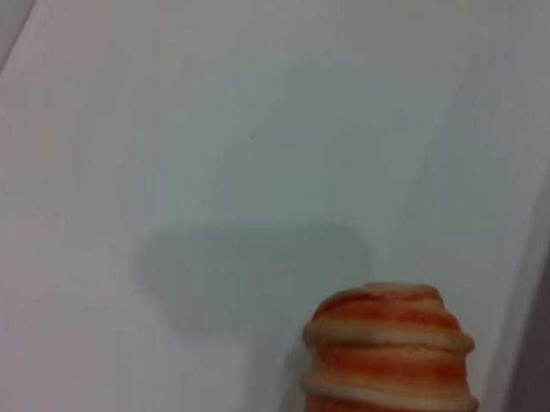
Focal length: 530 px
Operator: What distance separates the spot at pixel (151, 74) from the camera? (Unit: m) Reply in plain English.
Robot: Maybe 0.28 m.
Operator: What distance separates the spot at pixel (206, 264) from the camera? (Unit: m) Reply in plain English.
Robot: Maybe 0.25 m.
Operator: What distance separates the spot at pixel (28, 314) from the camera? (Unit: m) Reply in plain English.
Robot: Maybe 0.26 m.
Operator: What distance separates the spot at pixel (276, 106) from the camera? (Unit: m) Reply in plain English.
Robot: Maybe 0.26 m.
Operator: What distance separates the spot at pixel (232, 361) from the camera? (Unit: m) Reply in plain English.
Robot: Maybe 0.23 m.
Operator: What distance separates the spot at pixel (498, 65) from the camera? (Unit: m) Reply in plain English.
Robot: Maybe 0.25 m.
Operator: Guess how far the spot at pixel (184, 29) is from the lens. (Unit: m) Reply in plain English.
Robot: Estimated at 0.29 m.
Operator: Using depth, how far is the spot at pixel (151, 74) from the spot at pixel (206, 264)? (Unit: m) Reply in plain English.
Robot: They're about 0.11 m apart.
